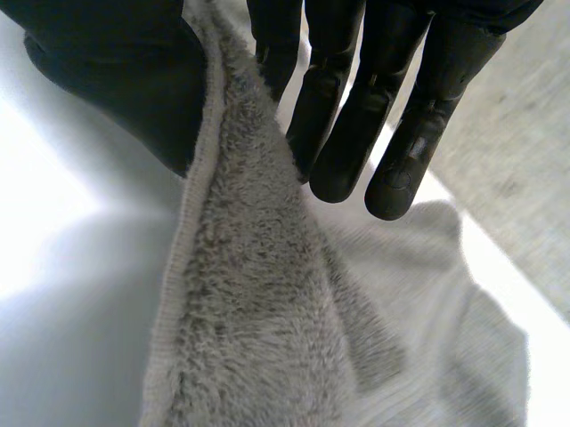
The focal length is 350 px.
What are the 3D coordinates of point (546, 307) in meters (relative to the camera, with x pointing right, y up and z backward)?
(0.388, -0.142, -0.510)

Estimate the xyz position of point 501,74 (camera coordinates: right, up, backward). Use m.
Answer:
(0.335, 0.208, -0.529)

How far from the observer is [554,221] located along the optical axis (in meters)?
0.508

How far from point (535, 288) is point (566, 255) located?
2.56 inches

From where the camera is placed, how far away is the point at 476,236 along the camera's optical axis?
0.535m

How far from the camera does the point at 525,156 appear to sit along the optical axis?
52.2 centimetres

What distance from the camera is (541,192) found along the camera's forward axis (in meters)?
0.513

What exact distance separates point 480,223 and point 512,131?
0.150 metres

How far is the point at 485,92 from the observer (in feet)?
1.788

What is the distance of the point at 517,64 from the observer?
20.37 inches

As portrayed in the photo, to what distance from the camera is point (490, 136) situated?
54.7cm

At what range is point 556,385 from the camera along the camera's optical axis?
0.408 m

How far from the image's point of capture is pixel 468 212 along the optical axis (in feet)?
1.890

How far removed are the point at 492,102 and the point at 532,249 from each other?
0.765 ft

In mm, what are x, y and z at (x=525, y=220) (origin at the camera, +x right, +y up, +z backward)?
(371, -15, -529)
